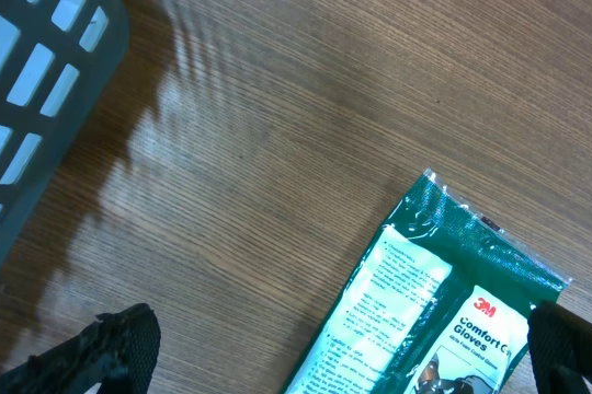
<question>how far in front of the tool tip is the green pack at 422,333, along the approach</question>
<answer>about 10.0 cm</answer>
<question>Which way is the green pack at 422,333 from the fingertips, left or right, and how far?</question>
<answer>right 5.2 cm</answer>
<question>As viewed from the wrist camera, by how much is the green pack at 422,333 above or below the gripper's line?</question>
<answer>down 11.1 cm</answer>
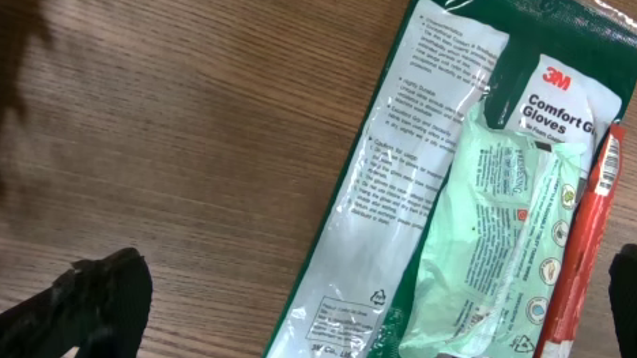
<question>how far in front of the tool tip is the pale green wipes packet at 490,263, along the approach</question>
<answer>about 7.8 cm</answer>
<question>Which way is the pale green wipes packet at 490,263 from the fingertips, left or right, and how far?</question>
<answer>right 4.9 cm</answer>
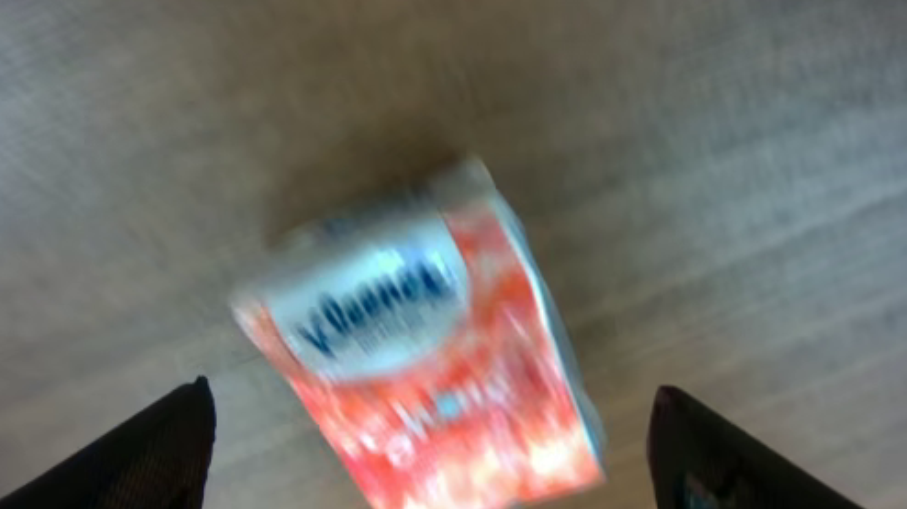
<question>how far in front of the tool tip is the orange Kleenex tissue pack at 447,397, along the approach</question>
<answer>about 1.7 cm</answer>
<question>Which way is the orange Kleenex tissue pack at 447,397 from the fingertips, left or right, and how far?</question>
<answer>right 0.3 cm</answer>
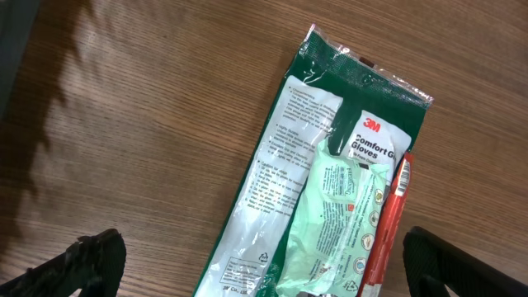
<question>how far in front of the tool tip is the pale green wipes packet at 332,231, along the approach</question>
<answer>about 8.2 cm</answer>
<question>Which way is the slim red packet at 393,209 from the fingertips, left or right, and how far?</question>
<answer>right 11.4 cm</answer>
